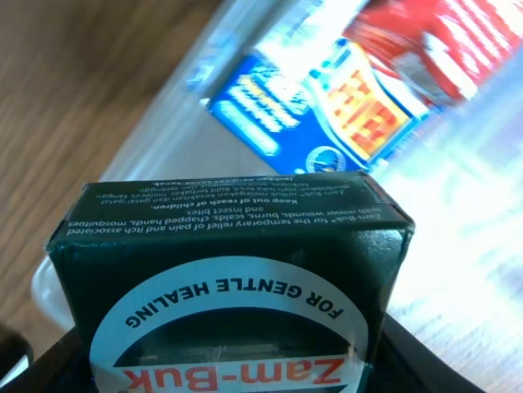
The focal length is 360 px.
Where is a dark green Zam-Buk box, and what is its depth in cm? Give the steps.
Pixel: (227, 273)
Edges: (61, 282), (393, 282)
Size in the image = 393 − 61 = 332 px
Real size ≈ 5.8 cm
Distance from the camera = focal length × real size ÷ size in the image = 360 × 5.8 ÷ 332 = 6.3 cm
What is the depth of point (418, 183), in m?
0.242
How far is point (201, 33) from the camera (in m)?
0.232
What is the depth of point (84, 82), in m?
0.249
